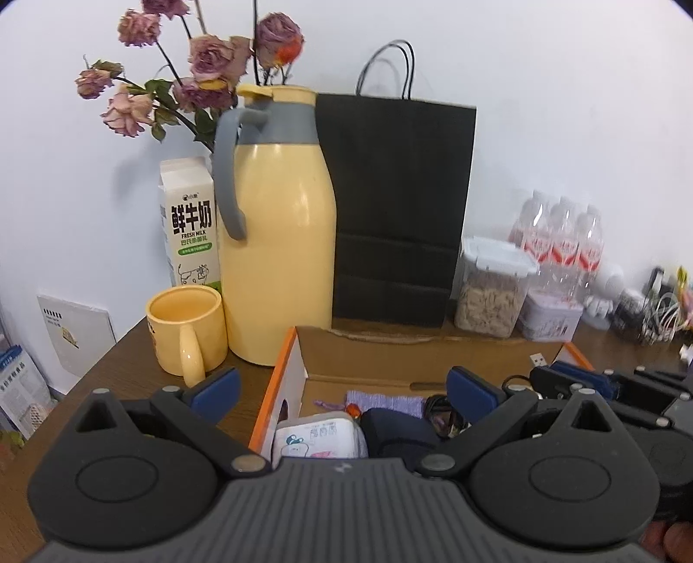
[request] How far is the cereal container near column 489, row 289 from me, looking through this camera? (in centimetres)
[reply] 44.2 cm
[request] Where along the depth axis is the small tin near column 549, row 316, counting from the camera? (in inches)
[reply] 17.4 in
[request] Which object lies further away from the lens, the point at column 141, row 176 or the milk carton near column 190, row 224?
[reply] The point at column 141, row 176
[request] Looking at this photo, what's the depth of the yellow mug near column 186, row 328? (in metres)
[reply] 0.307 m
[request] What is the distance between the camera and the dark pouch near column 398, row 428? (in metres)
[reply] 0.240 m
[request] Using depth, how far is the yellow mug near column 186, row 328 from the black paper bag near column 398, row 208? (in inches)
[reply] 12.2 in
